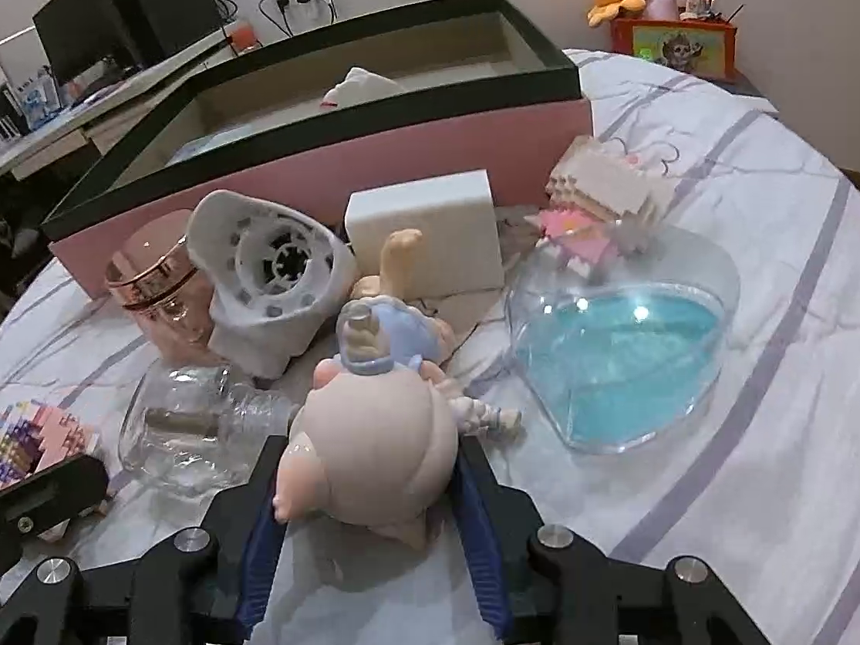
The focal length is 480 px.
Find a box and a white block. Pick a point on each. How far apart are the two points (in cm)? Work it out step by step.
Box: pixel (491, 96), depth ~ 15.7 cm
White block: pixel (453, 207), depth ~ 14.6 cm
Gap across the image ~ 5.1 cm
Depth gap = 15.7 - 14.6 = 1.1 cm
Straight-line distance = sqrt(gap across the image**2 + depth gap**2) = sqrt(5.1**2 + 1.1**2) = 5.2 cm
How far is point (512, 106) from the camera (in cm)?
15.7
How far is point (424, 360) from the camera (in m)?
0.126
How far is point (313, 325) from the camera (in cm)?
15.2
